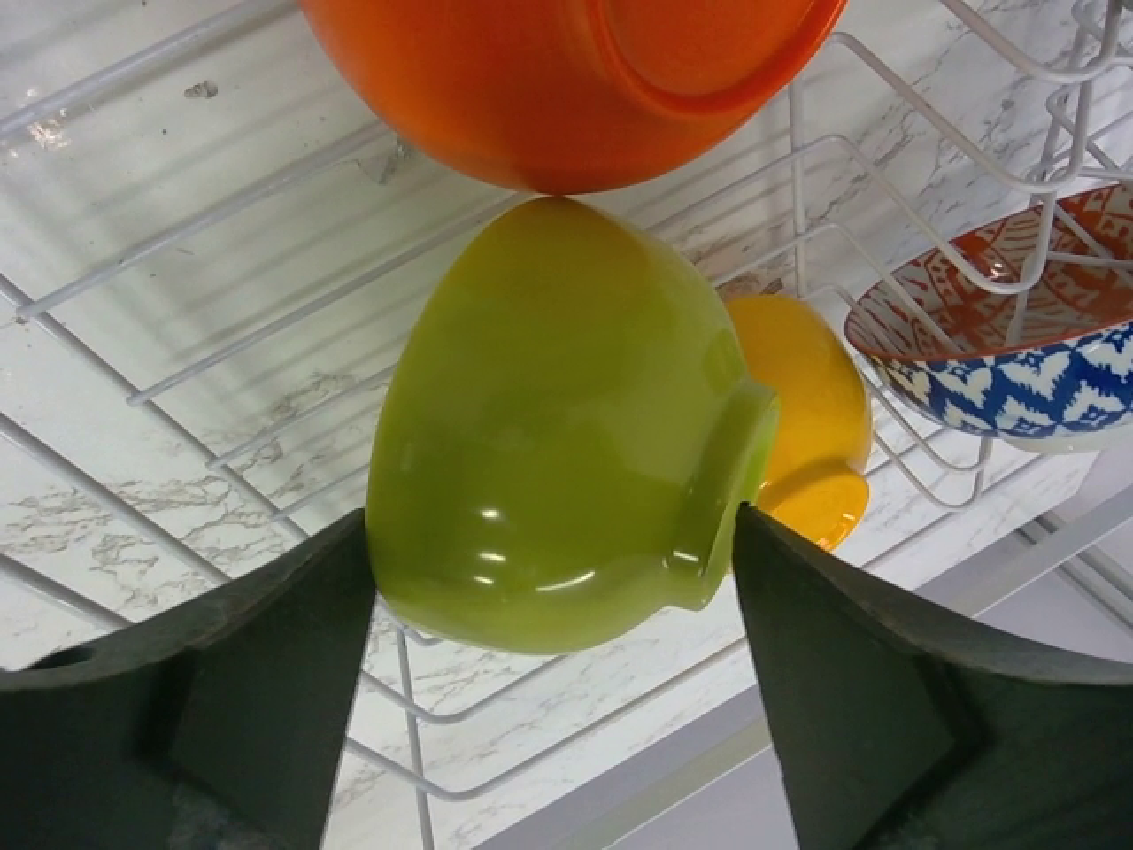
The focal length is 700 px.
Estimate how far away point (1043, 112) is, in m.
0.271
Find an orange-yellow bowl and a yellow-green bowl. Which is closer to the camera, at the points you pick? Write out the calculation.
Orange-yellow bowl: pixel (806, 417), depth ~ 21.3 cm
Yellow-green bowl: pixel (549, 425), depth ~ 11.6 cm
Comparison: 11.6 < 21.3
Closer: yellow-green bowl
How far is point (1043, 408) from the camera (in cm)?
18.5
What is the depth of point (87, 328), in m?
0.173
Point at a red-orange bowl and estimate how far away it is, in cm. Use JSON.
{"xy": [549, 71], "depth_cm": 10.4}
